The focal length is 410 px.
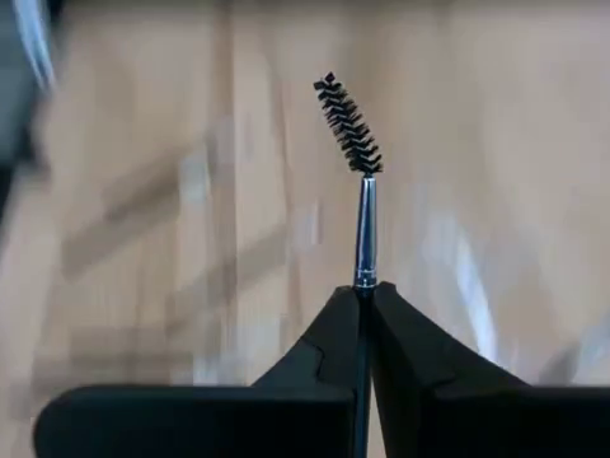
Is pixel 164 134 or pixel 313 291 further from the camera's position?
pixel 164 134

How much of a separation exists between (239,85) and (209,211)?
14.5cm

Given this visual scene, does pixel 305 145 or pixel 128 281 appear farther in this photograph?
pixel 305 145

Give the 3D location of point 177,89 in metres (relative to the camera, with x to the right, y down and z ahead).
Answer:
(-0.124, -0.135, 0.402)

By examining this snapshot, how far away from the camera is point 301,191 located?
0.34m

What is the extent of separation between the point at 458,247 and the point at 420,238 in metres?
0.03

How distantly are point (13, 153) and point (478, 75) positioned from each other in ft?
1.43

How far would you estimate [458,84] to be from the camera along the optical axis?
396mm

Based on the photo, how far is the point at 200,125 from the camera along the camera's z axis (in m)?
0.38

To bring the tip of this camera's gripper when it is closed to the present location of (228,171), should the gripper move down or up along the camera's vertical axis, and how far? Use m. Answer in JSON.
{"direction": "up", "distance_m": 0.068}

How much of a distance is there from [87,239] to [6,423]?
0.13 meters

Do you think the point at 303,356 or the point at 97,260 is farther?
the point at 97,260

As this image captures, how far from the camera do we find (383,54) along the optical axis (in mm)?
417

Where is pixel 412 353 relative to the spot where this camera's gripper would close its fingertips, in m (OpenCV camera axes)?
(0.004, 0.002, -0.041)

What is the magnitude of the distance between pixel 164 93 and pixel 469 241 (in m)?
0.31

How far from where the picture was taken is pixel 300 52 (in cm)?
42.1

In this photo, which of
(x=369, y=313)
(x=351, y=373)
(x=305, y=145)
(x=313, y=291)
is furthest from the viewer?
(x=305, y=145)

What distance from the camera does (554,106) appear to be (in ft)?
1.25

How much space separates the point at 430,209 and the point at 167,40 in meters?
0.33

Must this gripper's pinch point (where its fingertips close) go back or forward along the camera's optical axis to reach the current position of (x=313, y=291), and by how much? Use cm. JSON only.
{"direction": "forward", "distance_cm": 19.1}

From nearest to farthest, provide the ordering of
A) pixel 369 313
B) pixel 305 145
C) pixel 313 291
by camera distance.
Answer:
1. pixel 369 313
2. pixel 313 291
3. pixel 305 145

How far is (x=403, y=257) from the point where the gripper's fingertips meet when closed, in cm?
21.2

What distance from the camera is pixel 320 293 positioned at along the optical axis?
29.9 centimetres

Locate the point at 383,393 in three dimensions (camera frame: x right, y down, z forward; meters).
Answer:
(0.016, 0.033, 0.083)

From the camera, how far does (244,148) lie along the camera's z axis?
0.36m

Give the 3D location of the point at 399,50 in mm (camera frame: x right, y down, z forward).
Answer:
(98, -184, 419)

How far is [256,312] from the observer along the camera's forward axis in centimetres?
29.3
